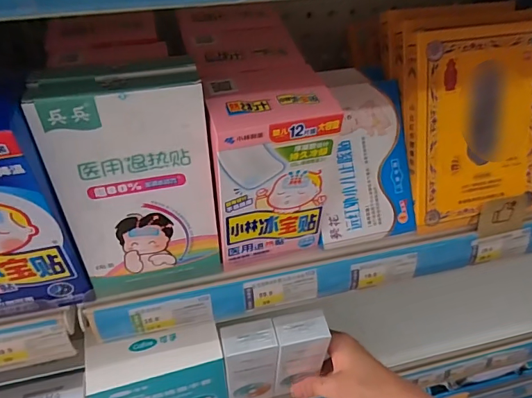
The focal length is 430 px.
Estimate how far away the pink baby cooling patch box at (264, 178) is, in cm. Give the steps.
Edges: (273, 69), (272, 254)
Real size ≈ 14.6 cm
Size in pixels = √((273 − 272)² + (254 − 69)²) = 185 px
Distance from the camera = focal length × real size / size in pixels = 430 × 14.6 / 185 = 33.9 cm
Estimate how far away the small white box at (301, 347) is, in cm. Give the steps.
Edges: (286, 314), (286, 394)
Real size ≈ 8.3 cm
Size in pixels = 394 − 314 = 80 px
Distance from the camera = focal length × real size / size in pixels = 430 × 8.3 / 80 = 44.6 cm
